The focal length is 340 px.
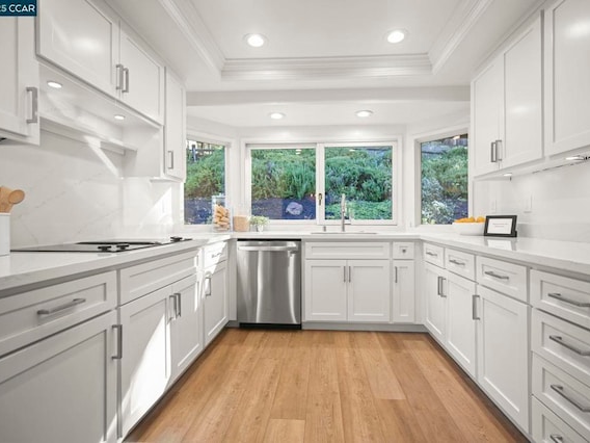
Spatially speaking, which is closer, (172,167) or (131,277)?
(131,277)

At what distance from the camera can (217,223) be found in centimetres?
372

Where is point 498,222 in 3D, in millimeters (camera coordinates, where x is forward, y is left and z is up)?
(2509, -1547, -4)

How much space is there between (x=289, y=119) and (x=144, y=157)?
1.75m

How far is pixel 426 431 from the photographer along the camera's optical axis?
164cm

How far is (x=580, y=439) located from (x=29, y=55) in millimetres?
2494

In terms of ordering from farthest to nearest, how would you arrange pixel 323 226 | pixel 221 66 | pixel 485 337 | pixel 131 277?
pixel 323 226 > pixel 221 66 > pixel 485 337 > pixel 131 277

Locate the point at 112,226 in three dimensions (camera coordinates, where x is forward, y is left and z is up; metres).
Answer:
(2.38, 1.27, -0.03)

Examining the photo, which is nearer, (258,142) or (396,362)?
(396,362)

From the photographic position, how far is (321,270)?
3183mm

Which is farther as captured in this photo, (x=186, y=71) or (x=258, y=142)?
(x=258, y=142)

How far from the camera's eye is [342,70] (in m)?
2.88

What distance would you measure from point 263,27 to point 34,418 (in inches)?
97.3

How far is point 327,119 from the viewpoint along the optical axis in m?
3.71

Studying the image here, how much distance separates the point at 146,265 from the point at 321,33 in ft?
6.59

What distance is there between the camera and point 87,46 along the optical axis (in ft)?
5.49

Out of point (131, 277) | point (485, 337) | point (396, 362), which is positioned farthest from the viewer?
point (396, 362)

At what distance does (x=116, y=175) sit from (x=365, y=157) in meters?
2.68

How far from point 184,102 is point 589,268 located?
2880 millimetres

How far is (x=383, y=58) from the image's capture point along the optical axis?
2.81 m

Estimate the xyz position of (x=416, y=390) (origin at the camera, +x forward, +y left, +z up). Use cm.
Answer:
(203, -74, -103)

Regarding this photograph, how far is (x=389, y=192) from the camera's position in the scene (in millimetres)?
3966

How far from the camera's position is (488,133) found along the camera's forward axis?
94.9 inches
